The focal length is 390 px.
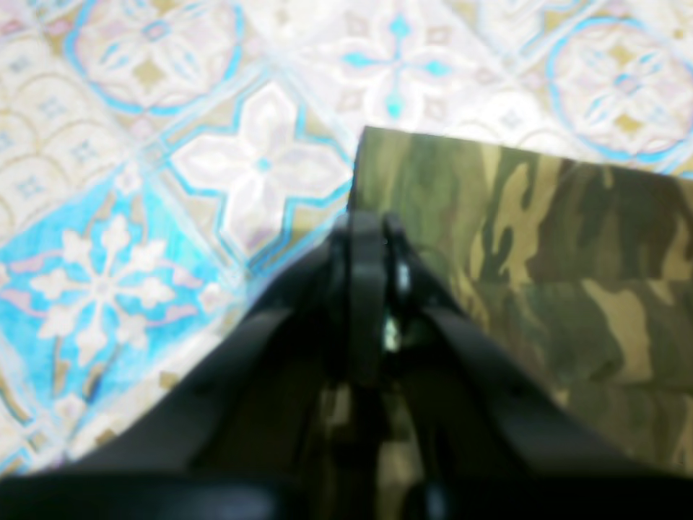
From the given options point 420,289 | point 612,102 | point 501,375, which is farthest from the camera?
point 612,102

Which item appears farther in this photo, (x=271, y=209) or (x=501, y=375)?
(x=271, y=209)

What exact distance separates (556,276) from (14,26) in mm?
300

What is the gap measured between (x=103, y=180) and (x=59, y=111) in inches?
1.75

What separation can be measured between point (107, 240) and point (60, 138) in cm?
5.9

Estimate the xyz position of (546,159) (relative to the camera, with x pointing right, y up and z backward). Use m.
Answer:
(0.095, 0.048, -0.182)

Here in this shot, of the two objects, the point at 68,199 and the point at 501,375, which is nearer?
the point at 501,375

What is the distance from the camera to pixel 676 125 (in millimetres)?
201

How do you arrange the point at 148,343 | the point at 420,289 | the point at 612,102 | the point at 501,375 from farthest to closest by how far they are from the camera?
1. the point at 612,102
2. the point at 148,343
3. the point at 420,289
4. the point at 501,375

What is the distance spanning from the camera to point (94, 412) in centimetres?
17.0

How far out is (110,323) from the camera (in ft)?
0.585

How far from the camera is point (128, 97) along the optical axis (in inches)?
7.96

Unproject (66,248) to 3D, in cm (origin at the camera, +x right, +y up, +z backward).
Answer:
(-12.8, 0.5, -18.5)

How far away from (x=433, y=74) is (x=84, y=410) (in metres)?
0.229

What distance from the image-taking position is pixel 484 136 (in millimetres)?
199

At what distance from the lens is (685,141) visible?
0.654 feet

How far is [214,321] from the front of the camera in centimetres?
17.8

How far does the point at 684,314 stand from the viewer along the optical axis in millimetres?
170

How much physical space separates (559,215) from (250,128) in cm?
15.6

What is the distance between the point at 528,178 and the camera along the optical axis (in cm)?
18.0

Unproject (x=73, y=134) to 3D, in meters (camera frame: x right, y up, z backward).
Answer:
(-0.132, 0.061, -0.198)

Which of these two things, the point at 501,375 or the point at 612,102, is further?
the point at 612,102

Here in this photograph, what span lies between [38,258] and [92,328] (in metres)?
0.042
